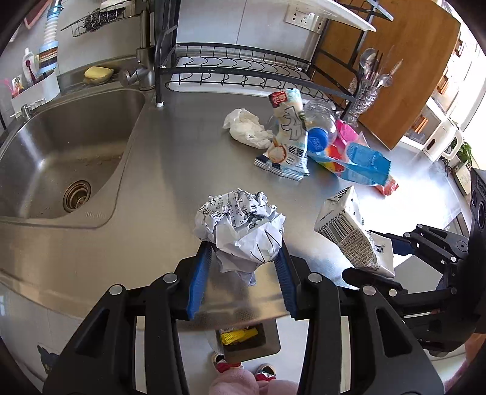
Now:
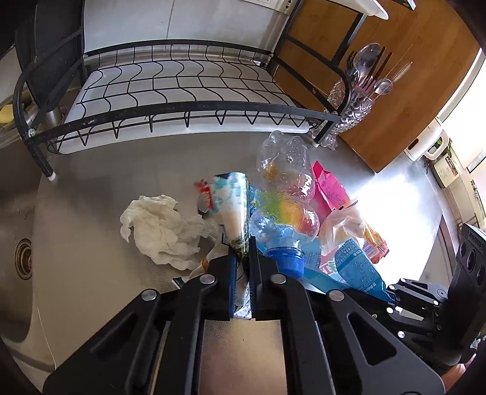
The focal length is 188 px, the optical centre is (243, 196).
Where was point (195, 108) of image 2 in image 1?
[270, 77]
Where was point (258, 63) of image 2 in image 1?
[300, 69]
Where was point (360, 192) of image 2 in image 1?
hidden
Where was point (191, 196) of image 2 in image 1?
[263, 125]
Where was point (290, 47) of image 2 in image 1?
[323, 57]
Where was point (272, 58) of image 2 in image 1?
[309, 65]
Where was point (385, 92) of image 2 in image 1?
[387, 84]
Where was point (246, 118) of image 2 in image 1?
hidden
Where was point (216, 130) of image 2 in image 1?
hidden
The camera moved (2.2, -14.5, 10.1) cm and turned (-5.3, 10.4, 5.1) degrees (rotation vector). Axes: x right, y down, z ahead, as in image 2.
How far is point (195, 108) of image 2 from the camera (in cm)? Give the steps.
Same point in image 1: (270, 77)
Lens distortion: too large to triangulate
Depth: about 14.7 cm
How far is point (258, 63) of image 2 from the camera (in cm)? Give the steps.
Same point in image 1: (300, 69)
Lens distortion: too large to triangulate
Depth: about 34.5 cm
